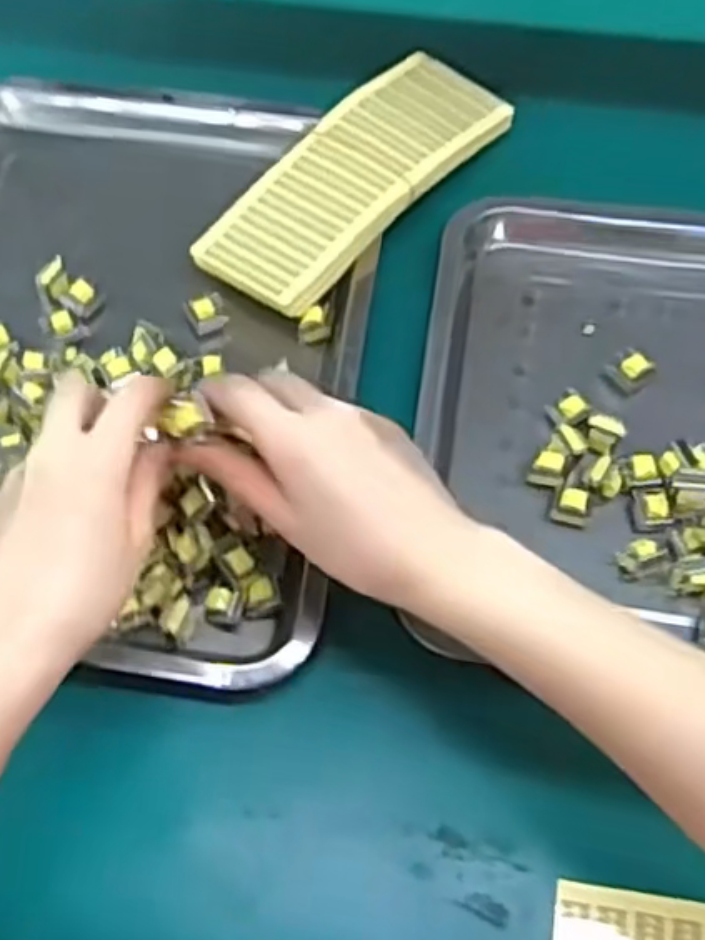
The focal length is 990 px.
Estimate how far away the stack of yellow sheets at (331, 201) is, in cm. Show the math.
Opposite edges: (234, 289), (465, 77)
Actual span ≈ 18.7 cm
Apparent span = sqrt((465 - 234)^2 + (289 - 77)^2) = 314 px
Depth = focal length * actual span / apparent span = 990 * 18.7 / 314 = 59.0 cm
